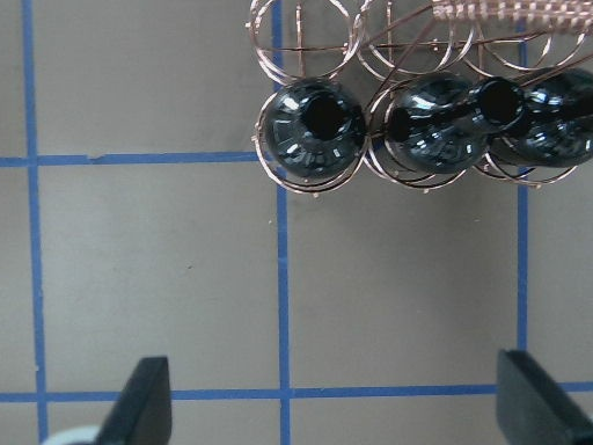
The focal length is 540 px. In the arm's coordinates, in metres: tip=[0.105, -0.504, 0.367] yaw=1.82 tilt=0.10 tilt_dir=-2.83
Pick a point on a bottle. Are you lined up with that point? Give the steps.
Bottle: pixel (573, 114)
Where the gripper would land: (306, 228)
Offset right in the image: about 0.164 m
Offset up in the image: about 0.089 m
Image right, in the arm's axes = (cos(yaw), sin(yaw)) = (cos(1.82), sin(1.82)) = (-0.247, 0.969)
Image up, in the arm's axes = (-sin(yaw), cos(yaw)) = (-0.969, -0.247)
Move = offset right * image right + offset up * image up = 0.164 * (-0.247, 0.969) + 0.089 * (-0.969, -0.247) = (-0.127, 0.137) m
Target = tip + move = (0.105, -0.504) + (-0.127, 0.137) = (-0.022, -0.367) m
Distance to move = sqrt((-0.127)^2 + 0.137^2) = 0.187 m
Lined up (within 0.02 m)? 0.187 >= 0.02, so no
